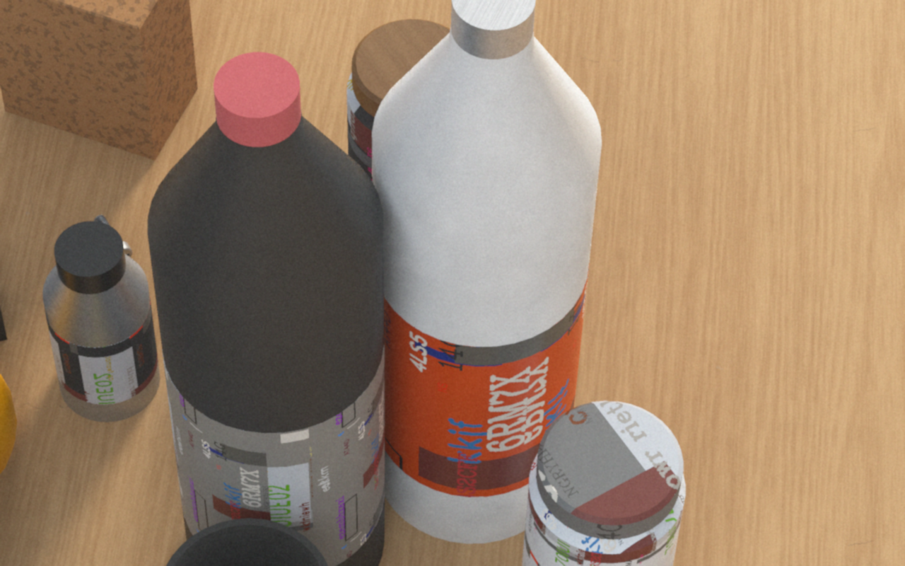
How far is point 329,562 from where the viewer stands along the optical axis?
3.563 ft

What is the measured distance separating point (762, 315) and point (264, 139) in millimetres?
396

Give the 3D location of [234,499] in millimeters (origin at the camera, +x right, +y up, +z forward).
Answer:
(-88, -87, 1039)

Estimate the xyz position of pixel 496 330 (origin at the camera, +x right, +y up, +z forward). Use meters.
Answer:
(0.017, -0.019, 1.010)

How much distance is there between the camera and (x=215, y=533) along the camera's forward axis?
1016 millimetres

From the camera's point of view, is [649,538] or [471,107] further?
[649,538]

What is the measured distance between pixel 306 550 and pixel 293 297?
0.431ft

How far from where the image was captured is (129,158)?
126.9cm

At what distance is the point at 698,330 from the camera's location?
3.986 feet

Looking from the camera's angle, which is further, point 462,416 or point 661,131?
point 661,131

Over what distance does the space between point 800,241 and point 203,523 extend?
1.132 feet

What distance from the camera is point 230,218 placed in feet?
3.00

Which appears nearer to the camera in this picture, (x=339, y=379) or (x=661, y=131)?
(x=339, y=379)

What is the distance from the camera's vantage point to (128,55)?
1208 mm

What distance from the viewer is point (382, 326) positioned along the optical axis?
1.00 m

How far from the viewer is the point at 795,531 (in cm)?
115.2

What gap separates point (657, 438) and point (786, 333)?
208 mm

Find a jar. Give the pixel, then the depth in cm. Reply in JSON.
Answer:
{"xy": [604, 490], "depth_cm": 101.0}
